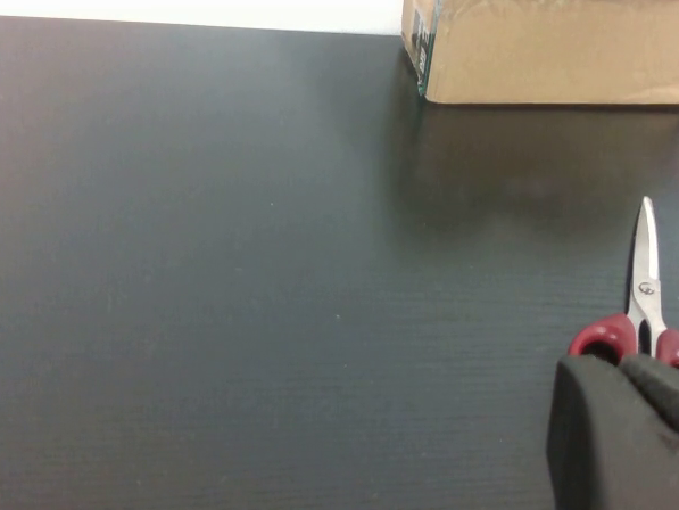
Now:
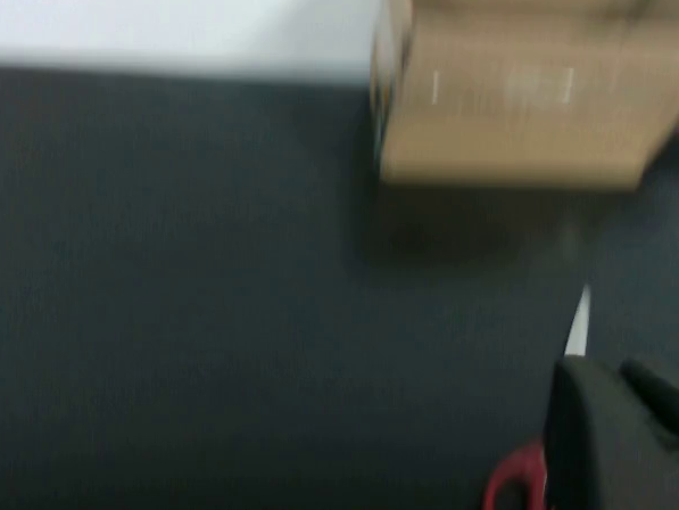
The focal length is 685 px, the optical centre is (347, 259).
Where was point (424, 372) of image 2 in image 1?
[473, 246]
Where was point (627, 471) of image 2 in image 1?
on the gripper
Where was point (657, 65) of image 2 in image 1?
out of view
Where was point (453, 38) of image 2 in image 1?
out of view
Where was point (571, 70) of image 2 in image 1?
out of view
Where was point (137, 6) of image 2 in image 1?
out of view
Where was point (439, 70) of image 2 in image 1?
out of view
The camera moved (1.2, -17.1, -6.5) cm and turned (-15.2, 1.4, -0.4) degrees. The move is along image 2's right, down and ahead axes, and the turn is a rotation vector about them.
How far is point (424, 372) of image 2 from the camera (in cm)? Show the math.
Match in image 1: (473, 246)
Lens distortion: small
Corrected for the turn = (473, 246) rotated by (15.2, -1.4, 0.4) degrees = (461, 60)
Disparity in y = 60 - 372 = -312 px
Pixels from centre = 60 - 259 = -199 px
Depth = (focal length · move down - pixels from centre · move ahead) / disparity = (685 · (-17.1) - (-199) · (-6.5)) / (-312) = (-11713.5 - 1293.5) / (-312) = -13007 / (-312) = 41.7 cm
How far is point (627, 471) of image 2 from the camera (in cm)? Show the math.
Match in image 1: it moves with the camera, so can't triangulate
Depth by eye ≈ 8.1 cm
